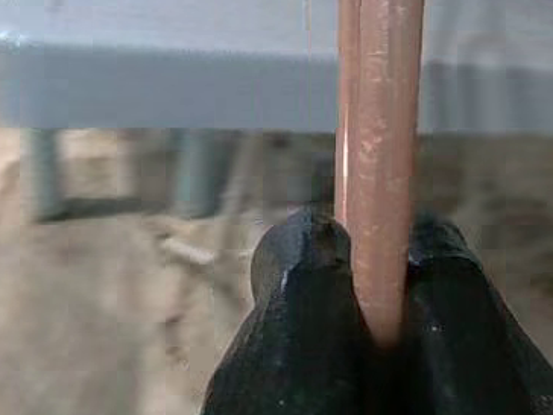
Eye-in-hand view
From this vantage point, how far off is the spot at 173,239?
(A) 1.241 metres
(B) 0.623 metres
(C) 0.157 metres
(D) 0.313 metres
A

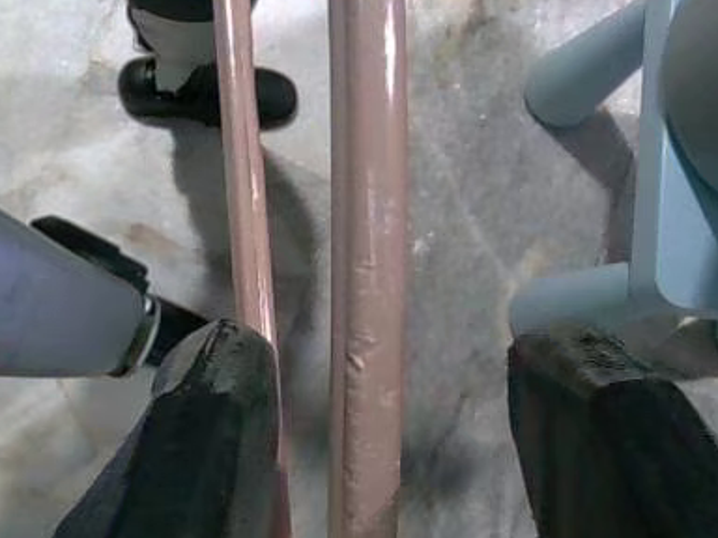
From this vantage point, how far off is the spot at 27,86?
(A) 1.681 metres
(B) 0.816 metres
B

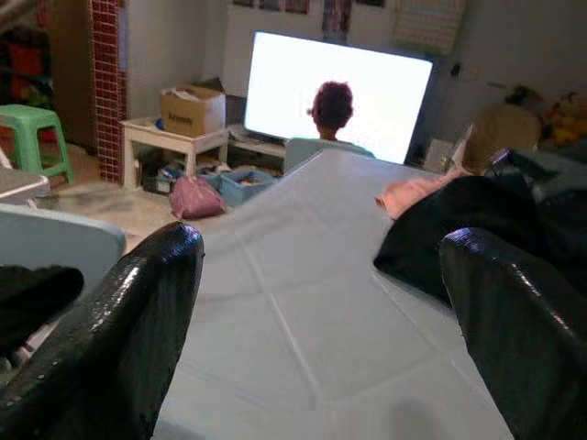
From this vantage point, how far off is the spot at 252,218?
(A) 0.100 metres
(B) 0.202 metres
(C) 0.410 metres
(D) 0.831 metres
C

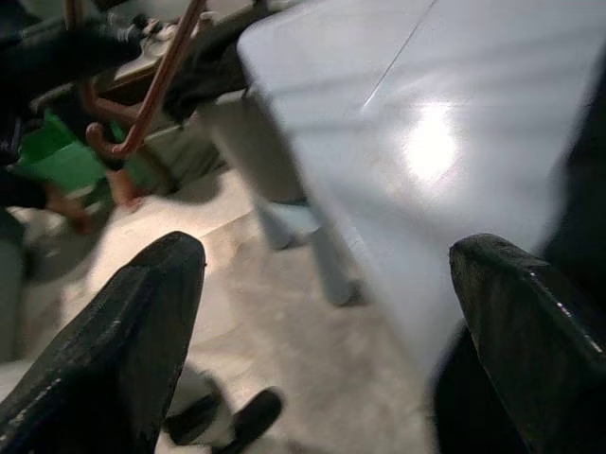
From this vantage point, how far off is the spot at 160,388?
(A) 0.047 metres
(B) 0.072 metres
B

